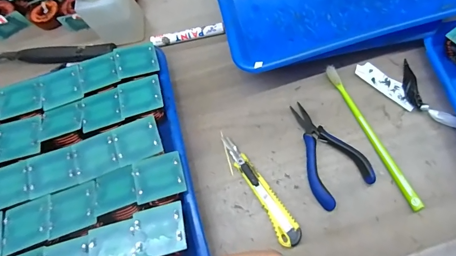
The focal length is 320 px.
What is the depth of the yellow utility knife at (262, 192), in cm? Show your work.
Edges: (222, 133), (296, 245)
Actual span across the view ≈ 15.0 cm
Apparent span = √((296 - 222)² + (245 - 133)²) = 134 px
Distance from the camera = focal length · actual span / apparent span = 320 · 15.0 / 134 = 35.8 cm
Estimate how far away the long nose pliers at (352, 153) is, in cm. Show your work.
Edges: (297, 102), (331, 211)
Actual span across the view ≈ 13.2 cm
Apparent span = √((331 - 297)² + (211 - 102)²) = 114 px
Distance from the camera = focal length · actual span / apparent span = 320 · 13.2 / 114 = 37.1 cm
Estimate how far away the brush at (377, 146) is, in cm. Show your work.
Edges: (327, 67), (419, 210)
Actual span across the view ≈ 19.9 cm
Apparent span = √((419 - 327)² + (210 - 67)²) = 170 px
Distance from the camera = focal length · actual span / apparent span = 320 · 19.9 / 170 = 37.5 cm
